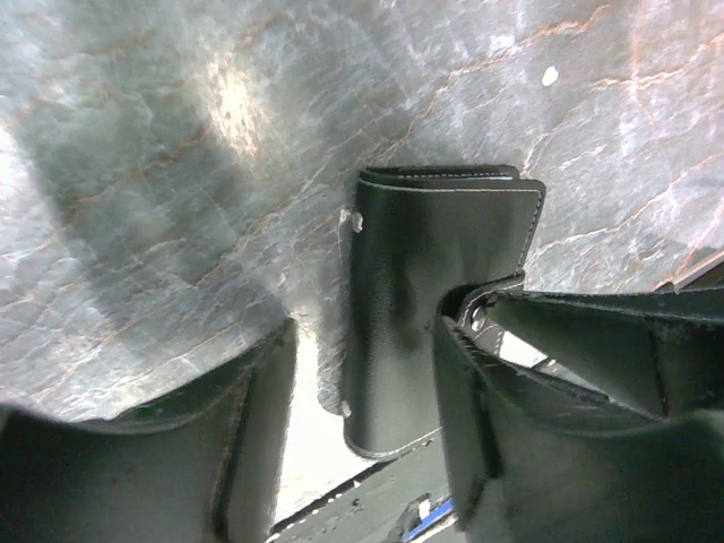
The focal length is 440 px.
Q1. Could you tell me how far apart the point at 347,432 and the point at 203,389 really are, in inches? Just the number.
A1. 3.5

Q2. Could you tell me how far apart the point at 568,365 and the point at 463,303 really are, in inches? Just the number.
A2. 1.7

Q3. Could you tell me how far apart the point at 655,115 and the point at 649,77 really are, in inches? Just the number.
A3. 0.9

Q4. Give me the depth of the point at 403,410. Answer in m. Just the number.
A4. 0.176

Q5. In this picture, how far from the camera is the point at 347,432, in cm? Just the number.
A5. 17.8

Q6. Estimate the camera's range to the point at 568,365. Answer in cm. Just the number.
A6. 15.6

